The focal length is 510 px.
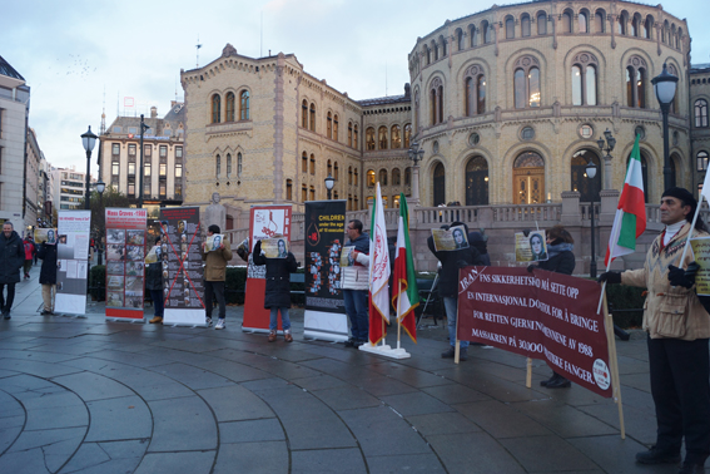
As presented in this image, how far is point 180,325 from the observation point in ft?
34.8

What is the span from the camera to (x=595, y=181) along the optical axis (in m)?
31.5

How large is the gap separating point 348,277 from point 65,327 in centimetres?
601

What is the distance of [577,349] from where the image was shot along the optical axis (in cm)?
493

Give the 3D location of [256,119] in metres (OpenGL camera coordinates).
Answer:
(-7.25, 8.59, -37.51)

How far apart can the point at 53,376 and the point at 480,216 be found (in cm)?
1896

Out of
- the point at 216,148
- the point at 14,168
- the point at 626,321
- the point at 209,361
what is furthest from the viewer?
the point at 14,168

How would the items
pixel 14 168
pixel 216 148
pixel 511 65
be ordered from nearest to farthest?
1. pixel 511 65
2. pixel 216 148
3. pixel 14 168

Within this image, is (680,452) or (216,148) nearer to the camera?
(680,452)

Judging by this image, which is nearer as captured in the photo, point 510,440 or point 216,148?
point 510,440

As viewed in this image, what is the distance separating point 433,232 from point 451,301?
1067 mm

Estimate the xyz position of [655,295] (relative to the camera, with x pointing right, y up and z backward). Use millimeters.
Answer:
(2281, -442, -3874)

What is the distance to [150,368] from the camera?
6.87 metres

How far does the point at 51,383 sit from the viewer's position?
6062mm

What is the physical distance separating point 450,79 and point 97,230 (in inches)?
1643

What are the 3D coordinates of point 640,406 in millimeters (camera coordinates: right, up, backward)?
(2922, -1736, -5234)

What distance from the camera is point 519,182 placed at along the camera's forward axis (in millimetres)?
33316

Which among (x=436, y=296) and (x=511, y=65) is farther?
(x=511, y=65)

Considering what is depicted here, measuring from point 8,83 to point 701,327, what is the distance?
5591 cm

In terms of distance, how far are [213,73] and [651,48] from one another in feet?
101

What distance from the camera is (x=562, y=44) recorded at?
106 ft

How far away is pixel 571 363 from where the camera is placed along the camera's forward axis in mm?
5039

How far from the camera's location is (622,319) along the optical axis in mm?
10121
